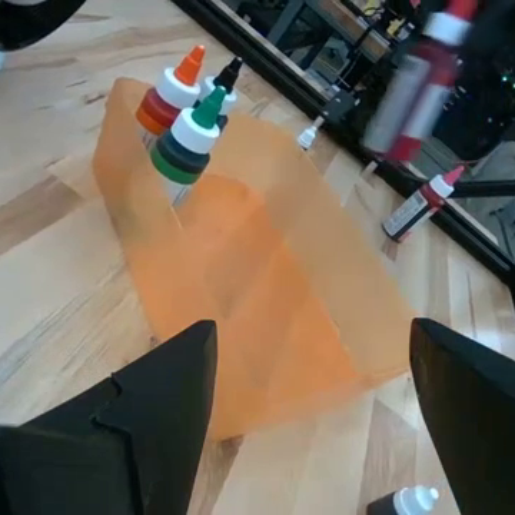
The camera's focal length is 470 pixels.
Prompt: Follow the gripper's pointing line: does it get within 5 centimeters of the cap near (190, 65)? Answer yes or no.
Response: No.

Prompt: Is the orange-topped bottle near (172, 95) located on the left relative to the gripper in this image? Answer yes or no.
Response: Yes.

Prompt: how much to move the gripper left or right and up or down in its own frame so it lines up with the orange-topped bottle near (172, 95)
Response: Go 8.0 centimeters to the left and 5.5 centimeters up.

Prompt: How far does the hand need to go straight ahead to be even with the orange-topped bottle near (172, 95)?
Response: About 23.2 centimeters.

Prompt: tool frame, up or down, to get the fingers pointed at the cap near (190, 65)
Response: In gripper coordinates, pointing straight at the cap near (190, 65) requires the gripper to move up.

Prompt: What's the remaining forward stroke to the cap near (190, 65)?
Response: Around 23.4 centimeters to go.

